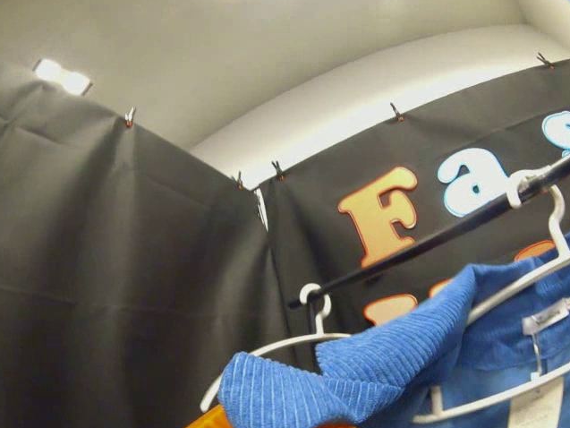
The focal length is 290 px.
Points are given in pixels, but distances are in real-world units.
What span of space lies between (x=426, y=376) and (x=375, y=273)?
0.212m

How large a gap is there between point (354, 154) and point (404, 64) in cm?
124.5

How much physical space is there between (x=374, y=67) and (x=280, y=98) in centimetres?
77.7

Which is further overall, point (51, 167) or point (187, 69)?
point (187, 69)

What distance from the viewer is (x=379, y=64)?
169.9cm

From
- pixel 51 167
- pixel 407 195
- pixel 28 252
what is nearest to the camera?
pixel 28 252

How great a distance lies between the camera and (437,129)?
32.46 inches

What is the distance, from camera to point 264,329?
78.2 cm

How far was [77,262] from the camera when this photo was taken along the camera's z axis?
0.438 m

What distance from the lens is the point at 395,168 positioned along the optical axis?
2.842 ft

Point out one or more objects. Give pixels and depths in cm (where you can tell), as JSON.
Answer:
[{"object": "black rail", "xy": [472, 218], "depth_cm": 23.7}, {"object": "white hanger", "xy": [564, 252]}]

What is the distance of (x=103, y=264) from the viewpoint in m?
0.487

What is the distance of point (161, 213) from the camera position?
700mm

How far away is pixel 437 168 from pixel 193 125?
1.943 meters

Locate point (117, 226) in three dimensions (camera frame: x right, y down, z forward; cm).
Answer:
(-37.3, 2.2, 56.3)

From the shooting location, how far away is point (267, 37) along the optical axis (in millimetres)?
1532

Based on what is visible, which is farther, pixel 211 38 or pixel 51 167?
pixel 211 38

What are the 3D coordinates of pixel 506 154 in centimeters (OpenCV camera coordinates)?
(65.5, -22.4, 64.5)
